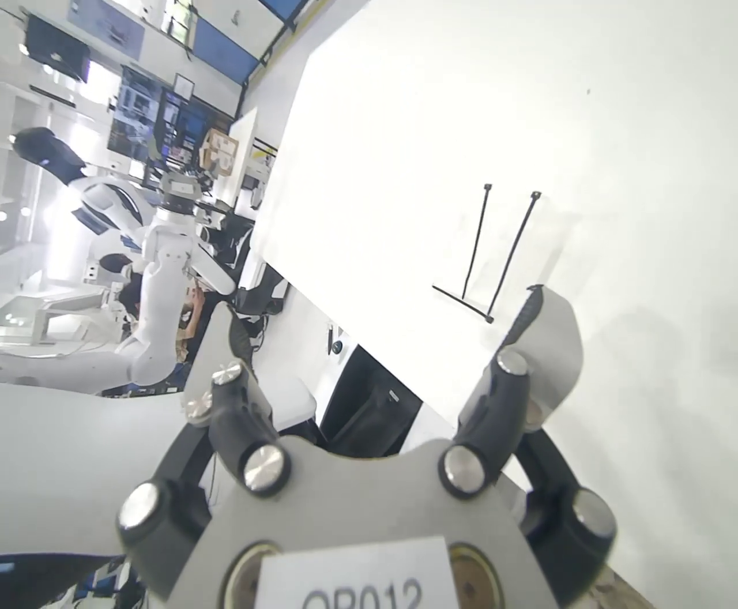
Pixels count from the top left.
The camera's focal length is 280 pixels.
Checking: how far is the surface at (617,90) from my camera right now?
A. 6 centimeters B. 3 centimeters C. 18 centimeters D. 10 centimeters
C
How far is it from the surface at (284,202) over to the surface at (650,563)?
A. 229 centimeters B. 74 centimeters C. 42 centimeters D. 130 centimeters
B
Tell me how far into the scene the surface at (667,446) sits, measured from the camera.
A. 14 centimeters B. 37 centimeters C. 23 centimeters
A
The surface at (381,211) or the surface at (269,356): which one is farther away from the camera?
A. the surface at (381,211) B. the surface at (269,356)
B
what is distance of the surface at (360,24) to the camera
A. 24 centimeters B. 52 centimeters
B
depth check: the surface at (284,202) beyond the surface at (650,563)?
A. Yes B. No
A
